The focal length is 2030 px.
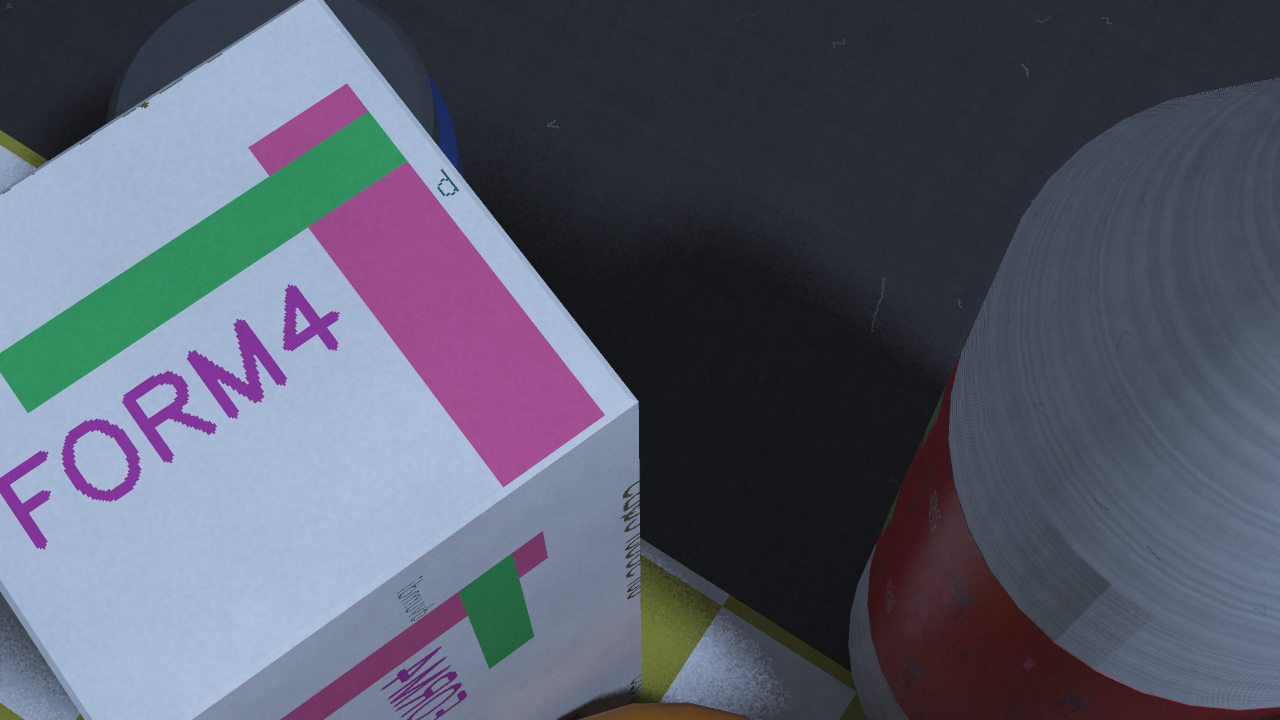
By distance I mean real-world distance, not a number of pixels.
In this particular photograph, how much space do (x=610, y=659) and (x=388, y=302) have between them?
5.65 inches

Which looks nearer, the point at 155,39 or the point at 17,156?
the point at 155,39

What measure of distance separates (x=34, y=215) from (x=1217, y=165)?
13.8 centimetres

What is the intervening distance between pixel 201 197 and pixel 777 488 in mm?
218

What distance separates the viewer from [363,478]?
0.233 m

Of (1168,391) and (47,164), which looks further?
(47,164)

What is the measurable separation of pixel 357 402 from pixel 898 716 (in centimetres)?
18.8

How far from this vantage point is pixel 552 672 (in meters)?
0.342

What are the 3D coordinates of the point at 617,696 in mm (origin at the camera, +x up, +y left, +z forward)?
(-68, 5, 409)

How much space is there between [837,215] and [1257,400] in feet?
0.821

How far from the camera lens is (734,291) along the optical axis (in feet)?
1.497

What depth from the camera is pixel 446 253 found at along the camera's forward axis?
24.3 centimetres

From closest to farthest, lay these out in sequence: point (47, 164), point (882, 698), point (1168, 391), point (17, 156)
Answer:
1. point (1168, 391)
2. point (47, 164)
3. point (882, 698)
4. point (17, 156)

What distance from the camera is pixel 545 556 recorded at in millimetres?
270

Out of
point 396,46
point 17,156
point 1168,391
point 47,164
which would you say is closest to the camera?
point 1168,391

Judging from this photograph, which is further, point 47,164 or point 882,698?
point 882,698

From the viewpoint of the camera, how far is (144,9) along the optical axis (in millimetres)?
480

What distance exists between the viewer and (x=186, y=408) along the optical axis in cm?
23.6

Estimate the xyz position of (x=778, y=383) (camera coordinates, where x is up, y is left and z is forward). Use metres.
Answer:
(-0.005, -0.031, 0.449)

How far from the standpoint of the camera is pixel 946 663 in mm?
334

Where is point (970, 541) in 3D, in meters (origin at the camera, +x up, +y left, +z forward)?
(-0.026, -0.047, 0.285)

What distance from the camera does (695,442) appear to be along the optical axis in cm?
44.5

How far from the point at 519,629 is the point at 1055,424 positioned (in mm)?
93
